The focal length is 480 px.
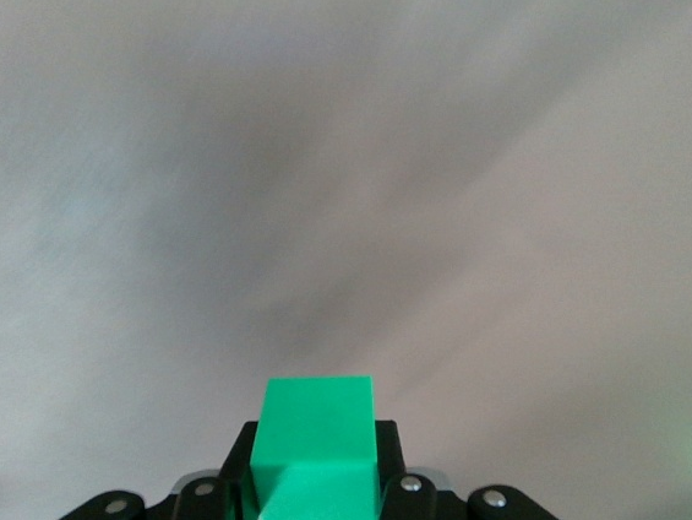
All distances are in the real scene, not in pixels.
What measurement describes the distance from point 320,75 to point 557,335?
21.5 cm

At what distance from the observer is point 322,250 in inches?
9.73

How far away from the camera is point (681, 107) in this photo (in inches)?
8.56

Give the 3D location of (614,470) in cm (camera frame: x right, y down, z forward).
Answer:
(23.0, 18.0, 39.6)

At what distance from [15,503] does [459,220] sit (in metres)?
0.39

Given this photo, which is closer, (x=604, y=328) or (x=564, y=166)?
(x=564, y=166)

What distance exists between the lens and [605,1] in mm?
190

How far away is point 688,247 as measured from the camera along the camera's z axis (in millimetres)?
264

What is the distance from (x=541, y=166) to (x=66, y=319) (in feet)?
0.86

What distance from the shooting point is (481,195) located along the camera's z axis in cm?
23.6

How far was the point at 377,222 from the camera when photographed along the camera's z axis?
0.24 metres

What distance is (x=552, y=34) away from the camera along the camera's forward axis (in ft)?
0.64

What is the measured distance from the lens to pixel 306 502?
131 millimetres

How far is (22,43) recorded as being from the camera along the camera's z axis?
0.601 ft

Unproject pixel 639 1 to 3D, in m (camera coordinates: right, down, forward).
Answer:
(0.119, -0.104, 0.191)

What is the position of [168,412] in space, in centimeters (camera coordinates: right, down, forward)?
(-11.7, 10.1, 31.0)

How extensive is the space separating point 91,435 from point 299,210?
224 millimetres

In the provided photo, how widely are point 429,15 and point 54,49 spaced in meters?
0.15

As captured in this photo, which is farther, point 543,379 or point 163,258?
point 543,379

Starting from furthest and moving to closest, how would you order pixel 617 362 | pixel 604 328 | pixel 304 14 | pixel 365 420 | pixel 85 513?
1. pixel 617 362
2. pixel 604 328
3. pixel 304 14
4. pixel 365 420
5. pixel 85 513

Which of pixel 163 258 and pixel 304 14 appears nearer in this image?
pixel 304 14

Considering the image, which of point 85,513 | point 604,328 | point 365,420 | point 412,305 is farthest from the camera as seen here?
point 604,328

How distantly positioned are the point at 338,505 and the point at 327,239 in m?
0.14
